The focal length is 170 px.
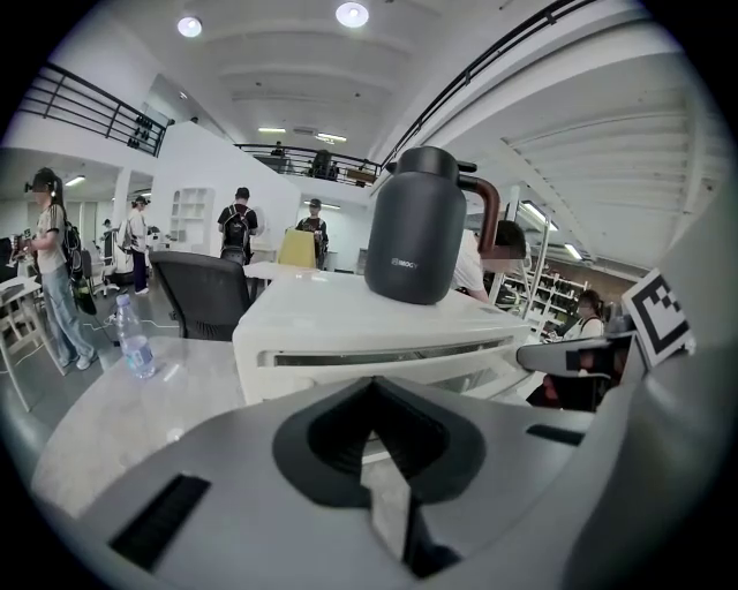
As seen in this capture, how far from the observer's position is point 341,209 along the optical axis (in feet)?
17.338

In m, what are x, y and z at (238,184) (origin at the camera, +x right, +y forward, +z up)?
(-2.611, 2.616, 2.140)

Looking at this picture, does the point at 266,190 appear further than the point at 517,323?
Yes

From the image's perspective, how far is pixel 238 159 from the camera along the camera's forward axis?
2469 millimetres

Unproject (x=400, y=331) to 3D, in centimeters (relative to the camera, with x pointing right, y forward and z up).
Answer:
(2.7, 14.8, -3.4)

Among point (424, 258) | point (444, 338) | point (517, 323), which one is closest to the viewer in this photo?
point (444, 338)

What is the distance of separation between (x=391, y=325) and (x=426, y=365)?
5.0cm

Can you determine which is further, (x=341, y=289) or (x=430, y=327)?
(x=341, y=289)

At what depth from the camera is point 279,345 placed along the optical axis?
11.2cm

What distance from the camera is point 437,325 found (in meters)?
0.172

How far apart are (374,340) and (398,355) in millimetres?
34

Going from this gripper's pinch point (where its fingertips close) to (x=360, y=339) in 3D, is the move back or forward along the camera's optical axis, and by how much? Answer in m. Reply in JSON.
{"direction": "forward", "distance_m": 0.024}

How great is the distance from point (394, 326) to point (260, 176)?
4250mm

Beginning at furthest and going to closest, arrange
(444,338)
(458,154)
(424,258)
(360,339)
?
1. (458,154)
2. (424,258)
3. (444,338)
4. (360,339)

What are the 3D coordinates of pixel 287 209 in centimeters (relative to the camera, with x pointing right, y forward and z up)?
(-178.0, 334.6, 181.3)

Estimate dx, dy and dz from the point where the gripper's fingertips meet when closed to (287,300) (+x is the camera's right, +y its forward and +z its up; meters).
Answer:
(-0.089, 0.051, 0.046)

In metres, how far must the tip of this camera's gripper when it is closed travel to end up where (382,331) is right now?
0.038

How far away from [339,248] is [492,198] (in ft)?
18.577

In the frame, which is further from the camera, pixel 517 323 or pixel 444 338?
pixel 517 323

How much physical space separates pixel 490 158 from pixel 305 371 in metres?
2.724

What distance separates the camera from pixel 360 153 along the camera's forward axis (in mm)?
5003

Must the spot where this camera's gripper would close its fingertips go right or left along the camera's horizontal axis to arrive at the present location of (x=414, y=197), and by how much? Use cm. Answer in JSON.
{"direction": "right", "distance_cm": 4.5}

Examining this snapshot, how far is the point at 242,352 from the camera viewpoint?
102 mm

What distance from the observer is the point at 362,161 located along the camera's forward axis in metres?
4.824

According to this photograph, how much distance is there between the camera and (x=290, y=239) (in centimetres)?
199.9

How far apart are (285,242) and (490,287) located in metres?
2.224

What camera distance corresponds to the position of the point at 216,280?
0.487 metres
